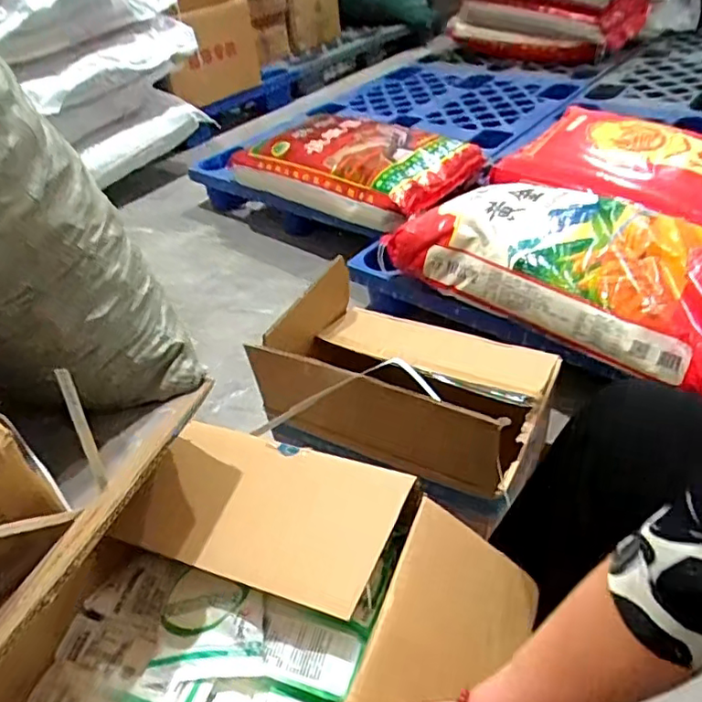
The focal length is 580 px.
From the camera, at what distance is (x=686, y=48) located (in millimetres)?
1863

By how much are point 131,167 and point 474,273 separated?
1505 mm

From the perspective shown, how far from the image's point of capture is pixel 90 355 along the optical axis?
3.554ft

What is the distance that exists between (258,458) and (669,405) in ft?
1.358

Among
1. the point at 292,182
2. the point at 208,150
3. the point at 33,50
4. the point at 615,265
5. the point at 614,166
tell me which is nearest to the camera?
the point at 615,265

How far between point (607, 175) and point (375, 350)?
0.686 meters

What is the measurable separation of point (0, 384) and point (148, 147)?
129.4 centimetres

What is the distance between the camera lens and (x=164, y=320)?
1.211 m

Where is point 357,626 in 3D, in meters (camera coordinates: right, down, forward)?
(0.006, 0.258, 0.545)

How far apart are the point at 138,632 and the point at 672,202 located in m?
1.116

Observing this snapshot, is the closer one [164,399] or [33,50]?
[164,399]

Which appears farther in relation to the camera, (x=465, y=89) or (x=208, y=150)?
(x=208, y=150)

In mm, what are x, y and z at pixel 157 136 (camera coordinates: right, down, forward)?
(-689, -764, 2071)

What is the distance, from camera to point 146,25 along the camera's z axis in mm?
1965

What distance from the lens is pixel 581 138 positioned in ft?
3.899

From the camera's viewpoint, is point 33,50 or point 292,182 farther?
point 33,50

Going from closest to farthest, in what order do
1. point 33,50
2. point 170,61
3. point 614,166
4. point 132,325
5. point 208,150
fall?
point 132,325 < point 614,166 < point 33,50 < point 170,61 < point 208,150

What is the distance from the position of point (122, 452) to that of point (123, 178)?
4.212 feet

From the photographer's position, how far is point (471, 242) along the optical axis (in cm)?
104.1

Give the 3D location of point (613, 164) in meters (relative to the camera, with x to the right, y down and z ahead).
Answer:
(0.543, -0.386, 1.200)

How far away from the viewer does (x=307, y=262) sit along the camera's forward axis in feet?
5.131

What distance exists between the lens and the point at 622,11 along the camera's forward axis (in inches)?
69.93

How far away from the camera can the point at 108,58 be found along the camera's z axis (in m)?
1.844
